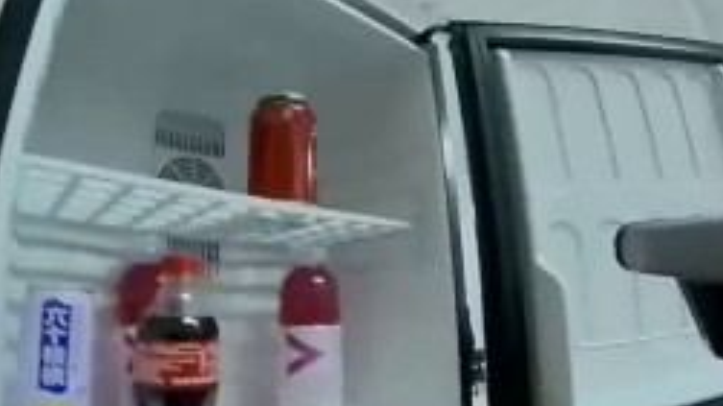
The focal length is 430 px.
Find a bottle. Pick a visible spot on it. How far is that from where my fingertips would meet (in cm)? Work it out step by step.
Where the fingertips would meet: at (352, 398), depth ≈ 11.0 cm
Bottle: at (180, 341), depth ≈ 27.5 cm
Ahead = object depth − fingertip depth = 27.5 − 11.0 = 16.5 cm
Right of the fingertips ≈ -10.3 cm
Down from the fingertips ≈ 4.2 cm
Straight-line distance = √(ahead² + right² + down²) = √(16.5² + (-10.3)² + 4.2²) = 19.9 cm
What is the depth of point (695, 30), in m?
2.600
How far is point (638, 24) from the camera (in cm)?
268.3
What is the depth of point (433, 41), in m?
0.479
